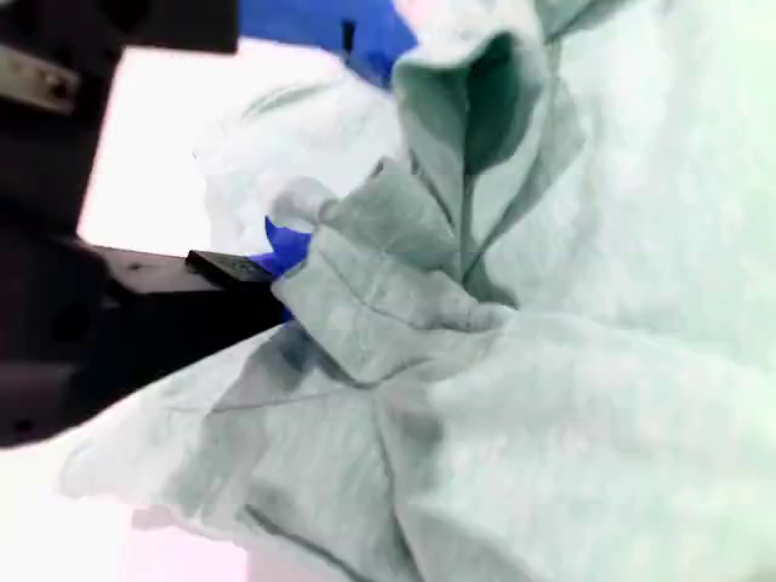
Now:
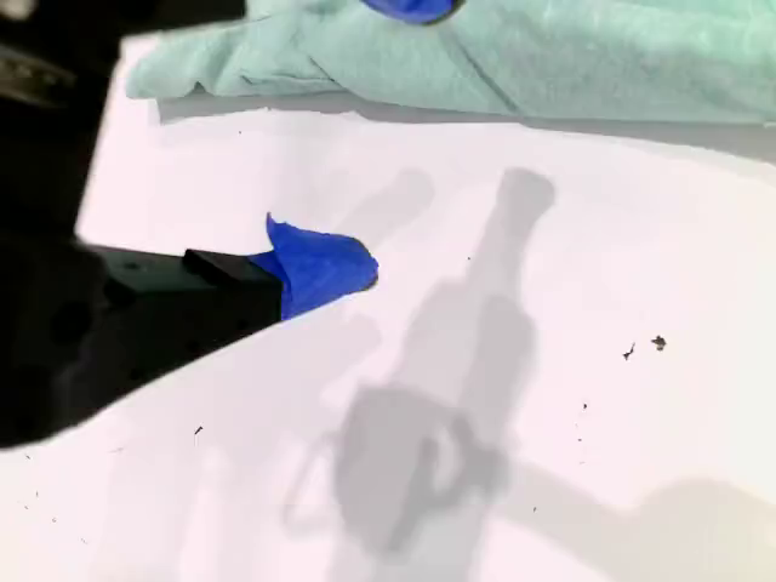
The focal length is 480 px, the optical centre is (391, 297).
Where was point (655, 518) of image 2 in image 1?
out of view
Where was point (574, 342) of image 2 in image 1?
out of view
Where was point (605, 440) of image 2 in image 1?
out of view
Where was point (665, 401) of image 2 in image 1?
out of view
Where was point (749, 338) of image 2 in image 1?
out of view
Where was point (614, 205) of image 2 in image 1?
out of view
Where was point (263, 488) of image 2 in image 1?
out of view
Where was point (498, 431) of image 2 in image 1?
out of view
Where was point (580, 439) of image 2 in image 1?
out of view
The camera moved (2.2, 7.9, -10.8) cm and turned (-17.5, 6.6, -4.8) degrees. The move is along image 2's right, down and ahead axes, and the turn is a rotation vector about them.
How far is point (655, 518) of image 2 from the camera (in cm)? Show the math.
In image 1: out of view, so can't triangulate
Depth by eye ≈ 11.5 cm
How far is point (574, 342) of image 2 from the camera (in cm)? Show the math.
In image 1: out of view, so can't triangulate
Depth by eye ≈ 13.5 cm
